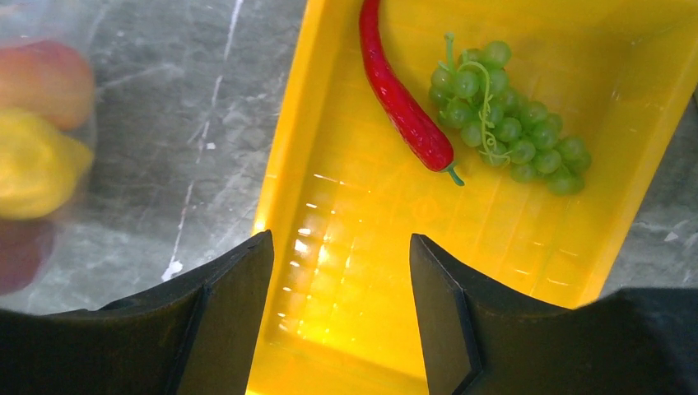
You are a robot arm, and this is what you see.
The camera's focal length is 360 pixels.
Question: What's the depth to pixel (245, 280)?
(A) 8.6 inches (B) 4.4 inches (C) 16.9 inches
Answer: B

Question: From this vantage point, how far off is pixel (649, 280)?
(A) 11.6 inches (B) 6.0 inches
Answer: A

Question: How far is pixel (118, 117) from me, looking through this camera?
(A) 61.5 inches (B) 13.0 inches (C) 21.8 inches (D) 36.6 inches
Answer: B

Question: What's the length of the vector from pixel (145, 234) to pixel (118, 117)?
(A) 8.3 inches (B) 15.5 inches (C) 4.5 inches (D) 2.4 inches
Answer: C

